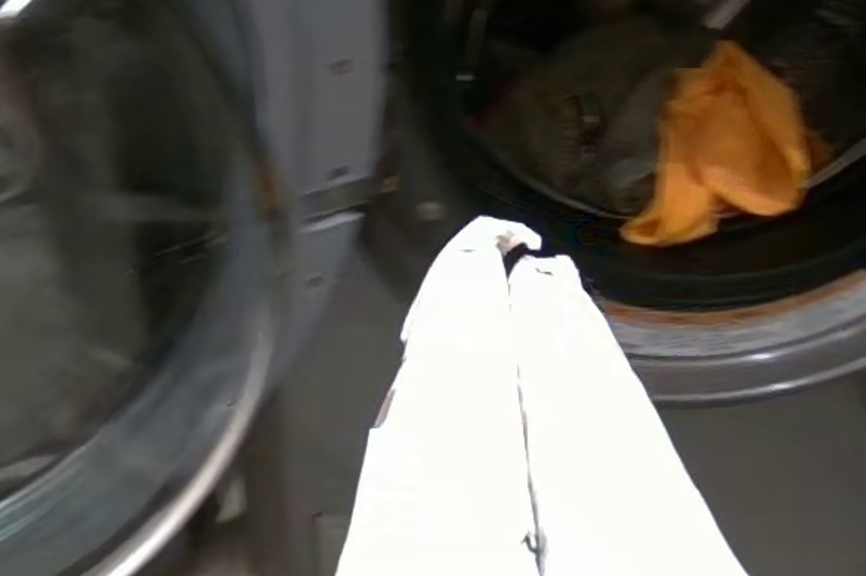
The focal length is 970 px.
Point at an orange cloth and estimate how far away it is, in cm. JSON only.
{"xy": [726, 145], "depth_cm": 74.5}
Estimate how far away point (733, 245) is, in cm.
74.0
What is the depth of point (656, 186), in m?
0.739
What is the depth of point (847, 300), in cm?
71.3
